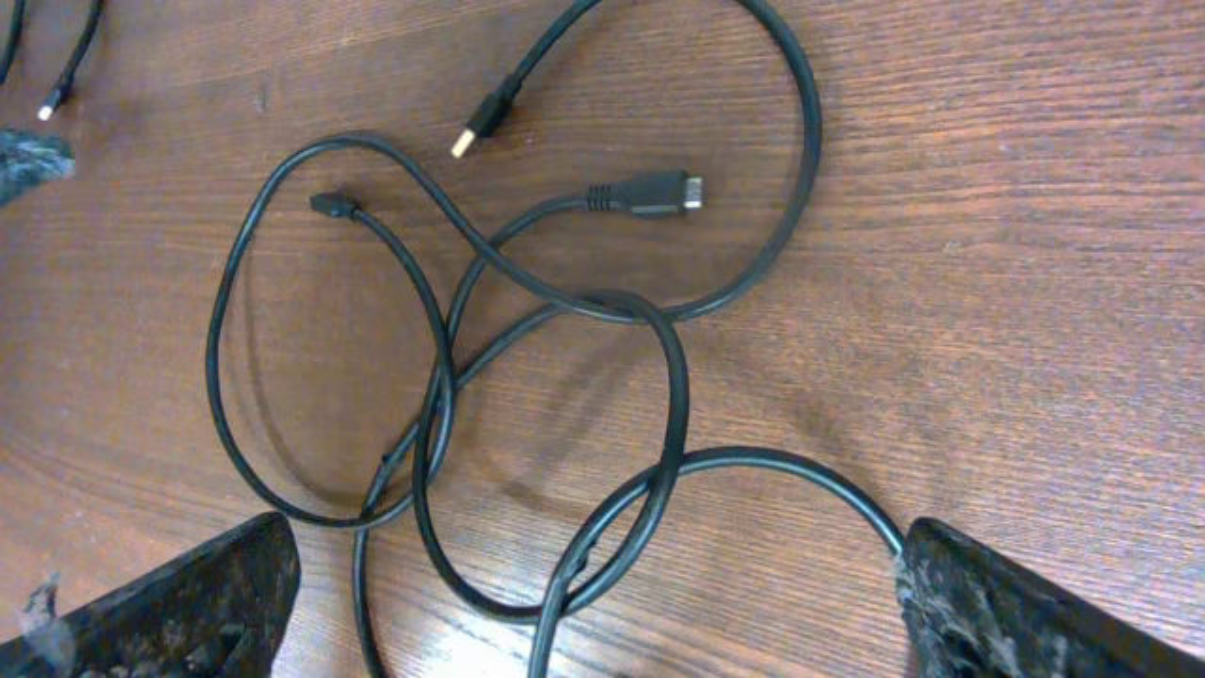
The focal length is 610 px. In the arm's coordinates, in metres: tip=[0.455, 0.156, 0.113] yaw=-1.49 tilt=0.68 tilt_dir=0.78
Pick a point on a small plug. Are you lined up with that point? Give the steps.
Small plug: pixel (659, 196)
Where the gripper would land if it went straight down: (759, 473)
Error right in the picture ≈ -0.033 m
Error up in the picture ≈ 0.092 m
Picture right, in the arm's axes = (cos(yaw), sin(yaw)) = (cos(-1.49), sin(-1.49)) = (0.081, -0.997)
Picture up, in the arm's axes = (-sin(yaw), cos(yaw)) = (0.997, 0.081)
Move = error right · picture right + error up · picture up = -0.033 · (0.081, -0.997) + 0.092 · (0.997, 0.081) = (0.089, 0.040) m
Target = tip + move = (0.455, 0.156) + (0.089, 0.040) = (0.544, 0.196) m
Distance to move = √(0.089² + 0.040²) = 0.098 m
Lined up (within 0.02 m)? 0.098 ≥ 0.02, so no
